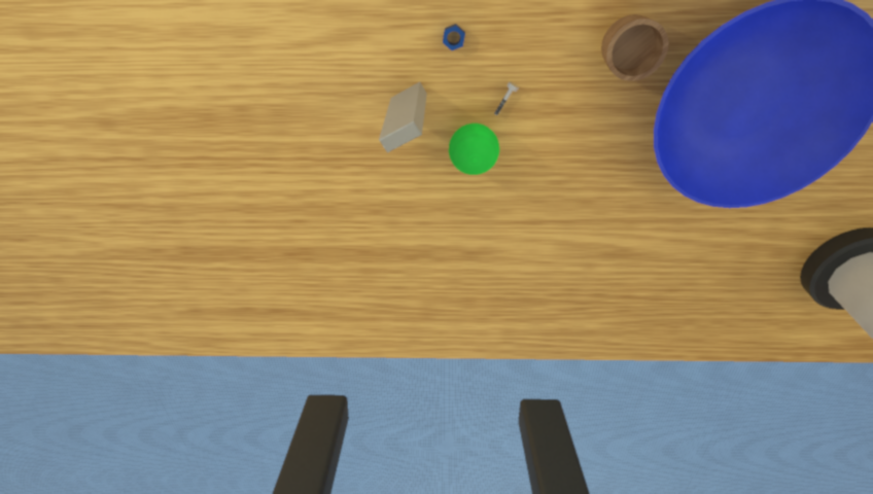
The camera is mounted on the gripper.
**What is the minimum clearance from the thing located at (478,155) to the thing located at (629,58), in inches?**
3.9 inches

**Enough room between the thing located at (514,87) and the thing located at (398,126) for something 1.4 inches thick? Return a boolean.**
True

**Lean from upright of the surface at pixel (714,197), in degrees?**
27 degrees

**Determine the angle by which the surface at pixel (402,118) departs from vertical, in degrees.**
0 degrees

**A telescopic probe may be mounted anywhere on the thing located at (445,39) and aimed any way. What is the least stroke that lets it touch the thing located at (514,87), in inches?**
1.8 inches

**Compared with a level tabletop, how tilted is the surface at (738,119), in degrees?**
0 degrees

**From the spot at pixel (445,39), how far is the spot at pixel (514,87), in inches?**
2.6 inches

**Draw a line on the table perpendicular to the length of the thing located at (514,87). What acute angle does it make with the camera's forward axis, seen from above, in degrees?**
62 degrees

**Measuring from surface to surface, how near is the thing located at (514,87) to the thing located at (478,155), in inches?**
0.5 inches

